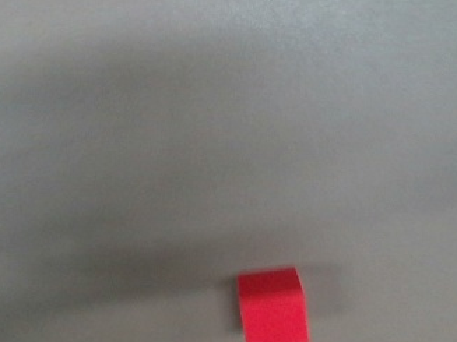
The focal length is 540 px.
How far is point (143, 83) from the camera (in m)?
0.292
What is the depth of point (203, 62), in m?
0.288
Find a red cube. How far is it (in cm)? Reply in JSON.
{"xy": [273, 310], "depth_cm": 29.8}
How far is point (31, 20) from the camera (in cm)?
28.3
